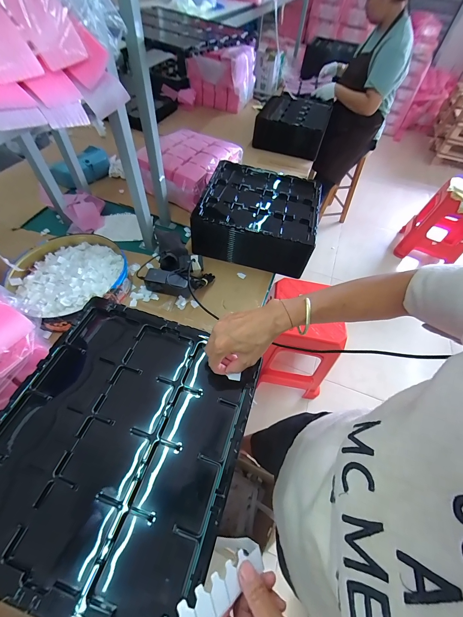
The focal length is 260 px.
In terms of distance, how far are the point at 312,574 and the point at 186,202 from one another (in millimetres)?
993

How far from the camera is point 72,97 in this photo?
43.7cm

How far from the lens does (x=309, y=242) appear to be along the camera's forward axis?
73.6cm

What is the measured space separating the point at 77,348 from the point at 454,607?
49.5 cm

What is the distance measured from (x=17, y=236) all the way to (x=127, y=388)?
2.238 ft

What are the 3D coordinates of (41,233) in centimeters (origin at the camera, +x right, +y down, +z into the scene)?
(-63.8, -25.1, 86.8)

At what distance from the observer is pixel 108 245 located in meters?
0.794

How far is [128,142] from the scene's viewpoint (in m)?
0.601

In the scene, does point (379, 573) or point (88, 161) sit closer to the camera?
point (379, 573)

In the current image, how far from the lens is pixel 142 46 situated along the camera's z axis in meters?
0.573

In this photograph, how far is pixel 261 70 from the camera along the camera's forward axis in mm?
1594

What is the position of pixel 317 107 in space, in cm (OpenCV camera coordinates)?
(47.3, -111.3, 142.9)

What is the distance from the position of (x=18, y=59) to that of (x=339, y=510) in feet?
2.268

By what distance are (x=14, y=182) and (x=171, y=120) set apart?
1001 millimetres

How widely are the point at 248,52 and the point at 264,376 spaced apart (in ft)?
5.657

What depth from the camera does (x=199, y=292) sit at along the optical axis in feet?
2.554

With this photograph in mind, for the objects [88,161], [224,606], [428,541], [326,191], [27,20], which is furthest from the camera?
[326,191]

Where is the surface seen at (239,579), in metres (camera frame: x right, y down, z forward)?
(0.008, 0.283, 0.270)

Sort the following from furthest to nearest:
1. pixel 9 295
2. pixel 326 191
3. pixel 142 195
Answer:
pixel 326 191
pixel 142 195
pixel 9 295

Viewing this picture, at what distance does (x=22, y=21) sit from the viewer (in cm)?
37.5

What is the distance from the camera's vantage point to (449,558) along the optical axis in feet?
0.544

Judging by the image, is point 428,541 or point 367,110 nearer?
point 428,541

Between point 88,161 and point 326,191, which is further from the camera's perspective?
point 326,191
